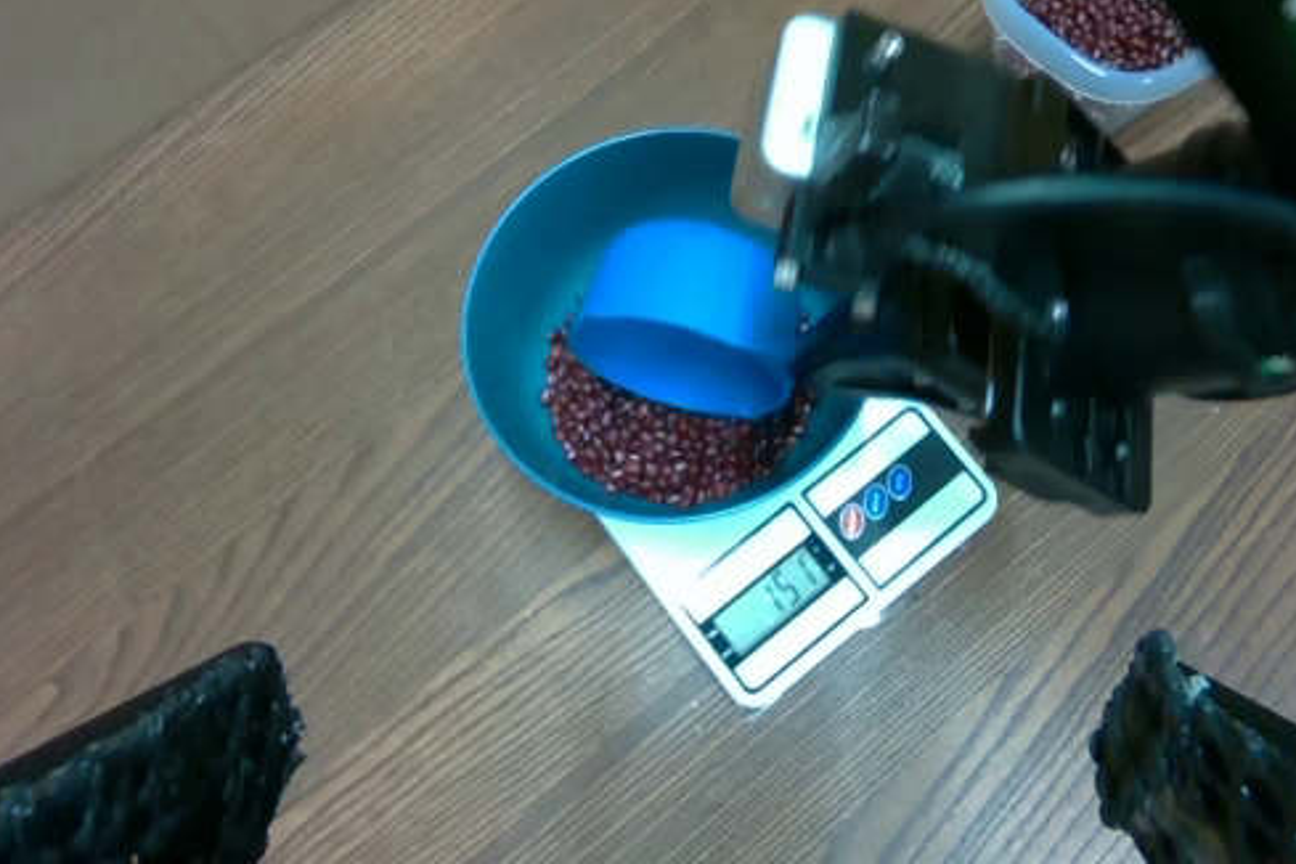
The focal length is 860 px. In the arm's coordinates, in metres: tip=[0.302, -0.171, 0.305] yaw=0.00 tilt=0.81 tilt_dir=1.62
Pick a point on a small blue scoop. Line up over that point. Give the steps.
Small blue scoop: pixel (690, 332)
Where the gripper would land: (748, 702)
Error right in the image ≈ -0.017 m
Error up in the image ≈ 0.116 m
Image right, in the arm's axes = (cos(yaw), sin(yaw)) = (cos(0.00), sin(0.00)) = (1.000, 0.000)
Image up, in the arm's axes = (-sin(yaw), cos(yaw)) = (0.000, 1.000)
Move = error right · image right + error up · image up = -0.017 · (1.000, 0.000) + 0.116 · (0.000, 1.000) = (-0.017, 0.116) m
New position = tip + move = (0.302, -0.171) + (-0.017, 0.116) = (0.285, -0.055) m
Distance to move = √((-0.017)² + 0.116²) = 0.117 m
Lined up already (within 0.02 m)? 0.117 ≥ 0.02, so no
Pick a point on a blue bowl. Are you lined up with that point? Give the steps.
Blue bowl: pixel (648, 176)
Where the gripper would land: (748, 702)
Error right in the image ≈ -0.042 m
Error up in the image ≈ 0.219 m
Image right, in the arm's axes = (cos(yaw), sin(yaw)) = (cos(0.00), sin(0.00)) = (1.000, 0.000)
Image up, in the arm's axes = (-sin(yaw), cos(yaw)) = (0.000, 1.000)
Move = error right · image right + error up · image up = -0.042 · (1.000, 0.000) + 0.219 · (0.000, 1.000) = (-0.042, 0.219) m
New position = tip + move = (0.302, -0.171) + (-0.042, 0.219) = (0.260, 0.048) m
Distance to move = √((-0.042)² + 0.219²) = 0.223 m
Lined up (within 0.02 m)? 0.223 ≥ 0.02, so no
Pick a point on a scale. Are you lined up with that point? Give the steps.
Scale: pixel (777, 576)
Where the gripper would land: (748, 702)
Error right in the image ≈ 0.013 m
Error up in the image ≈ 0.053 m
Image right, in the arm's axes = (cos(yaw), sin(yaw)) = (cos(0.00), sin(0.00)) = (1.000, 0.000)
Image up, in the arm's axes = (-sin(yaw), cos(yaw)) = (0.000, 1.000)
Move = error right · image right + error up · image up = 0.013 · (1.000, 0.000) + 0.053 · (0.000, 1.000) = (0.013, 0.053) m
New position = tip + move = (0.302, -0.171) + (0.013, 0.053) = (0.315, -0.118) m
Distance to move = √(0.013² + 0.053²) = 0.055 m
Lined up (within 0.02 m)? 0.055 ≥ 0.02, so no
